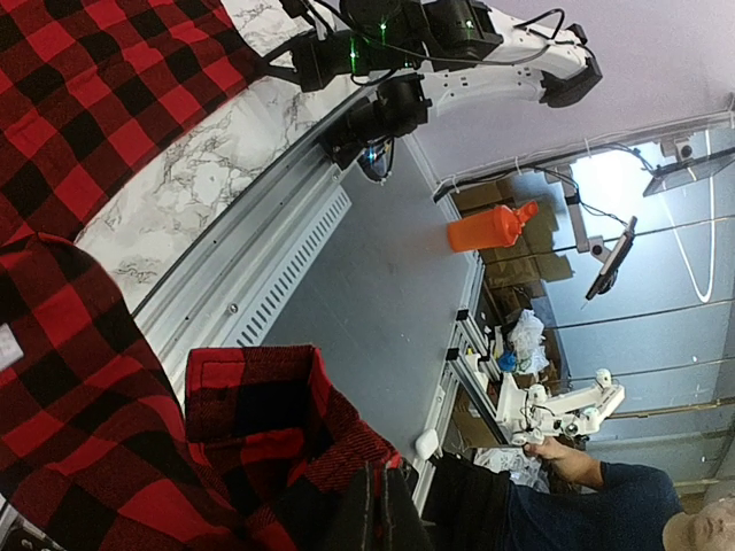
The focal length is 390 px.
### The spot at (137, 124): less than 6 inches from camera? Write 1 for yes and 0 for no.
0

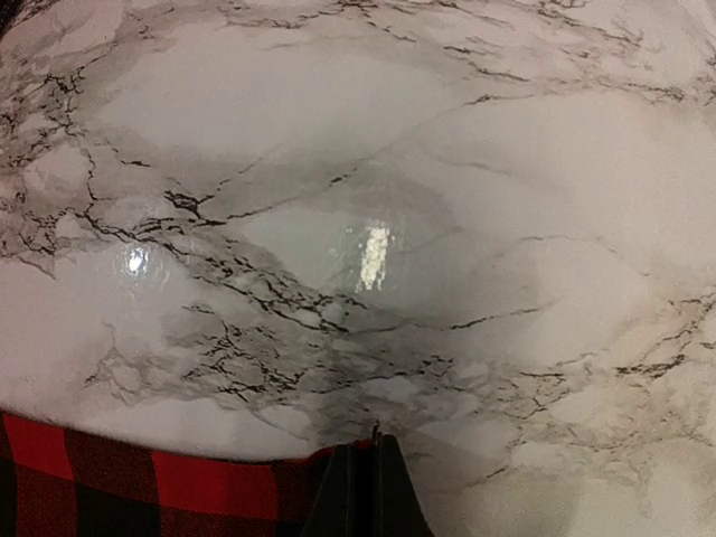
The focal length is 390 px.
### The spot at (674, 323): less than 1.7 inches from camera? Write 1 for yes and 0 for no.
0

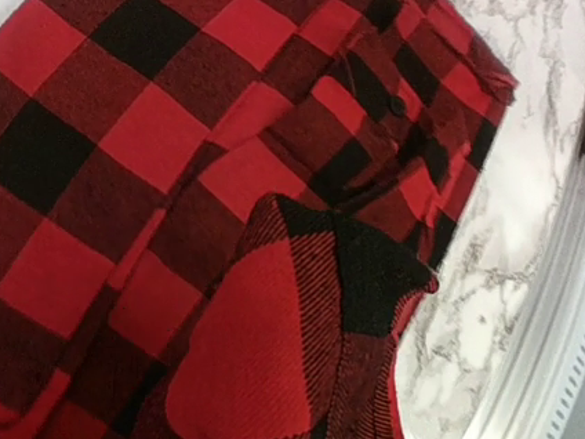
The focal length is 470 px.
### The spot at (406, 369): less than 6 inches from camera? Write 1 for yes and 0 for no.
0

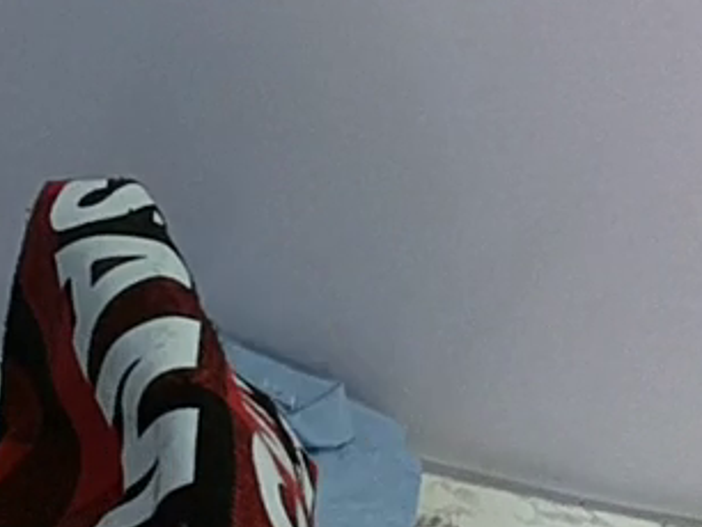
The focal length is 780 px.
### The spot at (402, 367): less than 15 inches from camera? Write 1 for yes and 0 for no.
0

